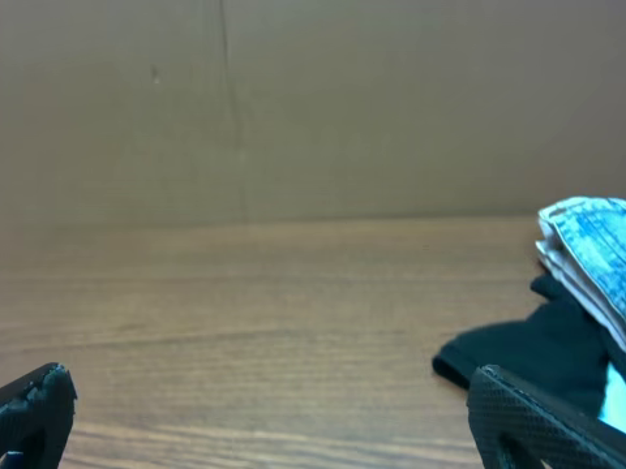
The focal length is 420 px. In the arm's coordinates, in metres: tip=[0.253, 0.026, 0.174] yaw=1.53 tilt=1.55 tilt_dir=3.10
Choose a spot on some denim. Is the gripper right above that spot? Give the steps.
Denim: pixel (614, 248)
Going straight down, the gripper lands: below the image
Offset right in the image ≈ 0.281 m
Offset up in the image ≈ 0.246 m
Image right, in the arm's axes = (cos(yaw), sin(yaw)) = (cos(1.53), sin(1.53)) = (0.041, 0.999)
Image up, in the arm's axes = (-sin(yaw), cos(yaw)) = (-0.999, 0.041)
Move = offset right · image right + offset up · image up = 0.281 · (0.041, 0.999) + 0.246 · (-0.999, 0.041) = (-0.234, 0.291) m
New position = tip + move = (0.253, 0.026) + (-0.234, 0.291) = (0.019, 0.317) m
Distance to move = √((-0.234)² + 0.291²) = 0.373 m
Lined up (within 0.02 m)? 0.373 ≥ 0.02, so no
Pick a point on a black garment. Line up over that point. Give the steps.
Black garment: pixel (556, 347)
Going straight down, the gripper lands: below the image
Offset right in the image ≈ 0.211 m
Offset up in the image ≈ 0.193 m
Image right, in the arm's axes = (cos(yaw), sin(yaw)) = (cos(1.53), sin(1.53)) = (0.041, 0.999)
Image up, in the arm's axes = (-sin(yaw), cos(yaw)) = (-0.999, 0.041)
Move = offset right · image right + offset up · image up = 0.211 · (0.041, 0.999) + 0.193 · (-0.999, 0.041) = (-0.184, 0.219) m
New position = tip + move = (0.253, 0.026) + (-0.184, 0.219) = (0.069, 0.245) m
Distance to move = √((-0.184)² + 0.219²) = 0.286 m
Already lined up (within 0.02 m)? 0.286 ≥ 0.02, so no
